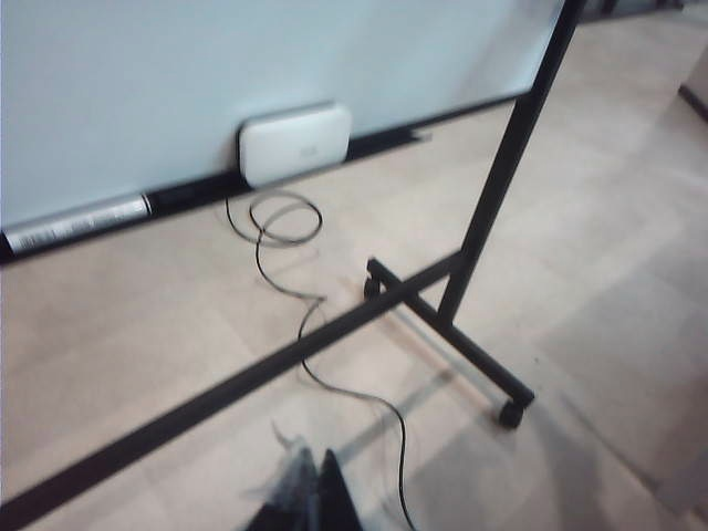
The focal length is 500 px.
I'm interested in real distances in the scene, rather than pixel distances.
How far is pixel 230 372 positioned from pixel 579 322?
0.961 m

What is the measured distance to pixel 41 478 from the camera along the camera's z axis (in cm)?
91.1

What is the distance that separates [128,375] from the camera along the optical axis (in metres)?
1.094

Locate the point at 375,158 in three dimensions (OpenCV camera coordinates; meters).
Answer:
(0.047, -0.421, 1.954)

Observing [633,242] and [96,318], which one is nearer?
[96,318]

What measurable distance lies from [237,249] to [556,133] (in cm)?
170.0

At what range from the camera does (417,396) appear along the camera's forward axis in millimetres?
1158

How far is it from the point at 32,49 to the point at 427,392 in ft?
3.332

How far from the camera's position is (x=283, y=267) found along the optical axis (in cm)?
141.6

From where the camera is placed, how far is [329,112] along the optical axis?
51.6 centimetres

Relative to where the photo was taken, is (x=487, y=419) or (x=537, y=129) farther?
(x=537, y=129)

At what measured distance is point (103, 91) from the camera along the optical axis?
0.375m

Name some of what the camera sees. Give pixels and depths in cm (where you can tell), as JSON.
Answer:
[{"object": "loose cable", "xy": [277, 220]}, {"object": "whiteboard", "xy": [166, 66], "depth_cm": 39.6}]

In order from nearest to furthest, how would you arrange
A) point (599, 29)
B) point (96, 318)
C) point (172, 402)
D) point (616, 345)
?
point (172, 402)
point (96, 318)
point (616, 345)
point (599, 29)

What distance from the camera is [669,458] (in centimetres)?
112.8

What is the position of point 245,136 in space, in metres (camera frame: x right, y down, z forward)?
(-0.110, -0.121, 0.466)

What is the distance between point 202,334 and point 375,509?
561 millimetres

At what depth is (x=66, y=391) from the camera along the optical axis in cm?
104.6
